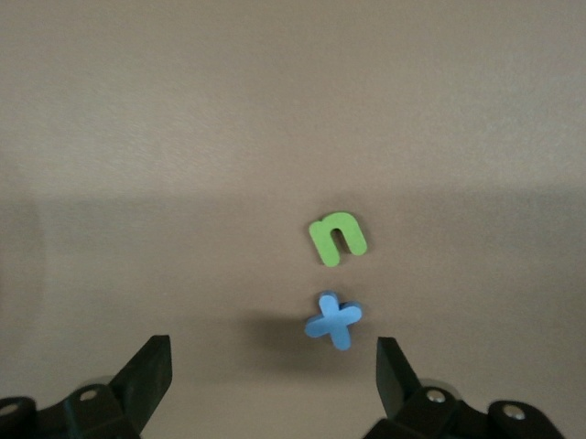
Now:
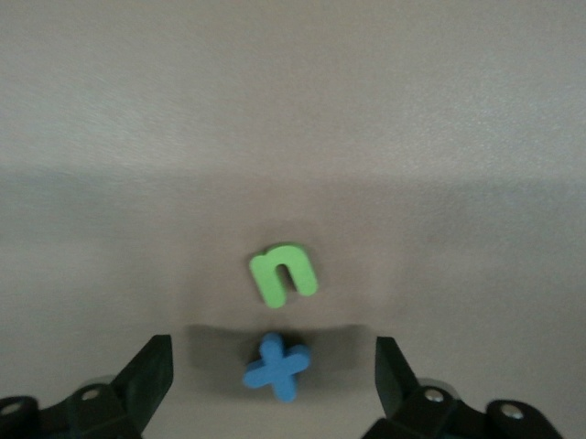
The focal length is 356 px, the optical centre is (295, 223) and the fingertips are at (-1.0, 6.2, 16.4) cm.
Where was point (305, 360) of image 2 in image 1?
[358, 313]
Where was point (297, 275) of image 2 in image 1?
[349, 237]
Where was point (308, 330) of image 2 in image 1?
[360, 287]
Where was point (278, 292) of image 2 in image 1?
[334, 252]
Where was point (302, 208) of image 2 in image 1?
[351, 181]
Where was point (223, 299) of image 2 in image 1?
[287, 261]
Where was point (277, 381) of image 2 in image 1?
[335, 331]
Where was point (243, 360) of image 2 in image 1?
[304, 314]
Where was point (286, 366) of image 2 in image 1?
[341, 318]
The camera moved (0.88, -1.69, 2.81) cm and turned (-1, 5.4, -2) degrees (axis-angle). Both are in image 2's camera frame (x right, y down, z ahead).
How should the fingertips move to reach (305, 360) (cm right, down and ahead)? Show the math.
Match in image 1: (358, 313)
Lens distortion: small
Corrected for the turn = (358, 313) rotated by (1, -5.4, 2) degrees = (321, 307)
Parallax in y = 307 - 360 = -53 px
Pixels from centre = 307 - 223 = 84 px
Depth = (focal length × move down - pixels from centre × move ahead) / parallax = (356 × (-1.69) - 84 × 2.81) / (-53) = (-601.64 - 236.04) / (-53) = -837.68 / (-53) = 15.8 cm
Right of the camera = (x - centre x) × depth / focal length = (305 - 295) × 15.8 / 356 = 0.4 cm
Down from the camera = (y - centre y) × depth / focal length = (360 - 223) × 15.8 / 356 = 6.1 cm
Offset = (right, down, depth) - fingertips = (0.4, 6.1, 15.8) - (-1.0, 6.2, 16.4) = (1.4, -0.1, -0.6) cm
Between the fingers? yes
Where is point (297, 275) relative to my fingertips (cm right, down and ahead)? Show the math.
Match in image 1: (349, 237)
Lens distortion: small
Corrected for the turn = (349, 237) rotated by (1, -5.4, 2) degrees = (315, 232)
Parallax in y = 232 - 275 = -43 px
Pixels from centre = 232 - 223 = 9 px
Depth = (focal length × move down - pixels from centre × move ahead) / parallax = (356 × (-1.69) - 9 × 2.81) / (-43) = (-601.64 - 25.29) / (-43) = -626.93 / (-43) = 14.6 cm
Right of the camera = (x - centre x) × depth / focal length = (297 - 295) × 14.6 / 356 = 0.1 cm
Down from the camera = (y - centre y) × depth / focal length = (275 - 223) × 14.6 / 356 = 2.1 cm
Offset = (right, down, depth) - fingertips = (0.1, 2.1, 14.6) - (-1.0, 6.2, 16.4) = (1.1, -4.1, -1.8) cm
Between the fingers? no
